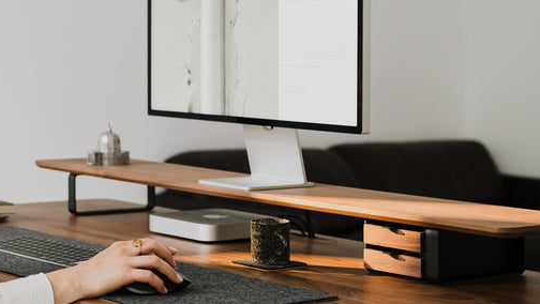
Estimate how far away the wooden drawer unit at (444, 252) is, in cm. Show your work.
Endpoints: (362, 249), (524, 267)
Real size ≈ 27.1 cm
Apparent size = √((524 − 362)² + (267 − 249)²) = 163 px
Focal length ≈ 990 px
Distance from the camera = focal length × real size / apparent size = 990 × 27.1 / 163 = 164.6 cm
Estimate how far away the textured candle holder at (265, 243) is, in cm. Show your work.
Endpoints: (232, 262), (303, 262)
Real size ≈ 12.4 cm
Apparent size = 303 − 232 = 71 px
Distance from the camera = focal length × real size / apparent size = 990 × 12.4 / 71 = 172.9 cm
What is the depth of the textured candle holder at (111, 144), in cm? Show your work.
Endpoints: (87, 154), (130, 154)
Real size ≈ 10.9 cm
Apparent size = 130 − 87 = 43 px
Distance from the camera = focal length × real size / apparent size = 990 × 10.9 / 43 = 251.0 cm
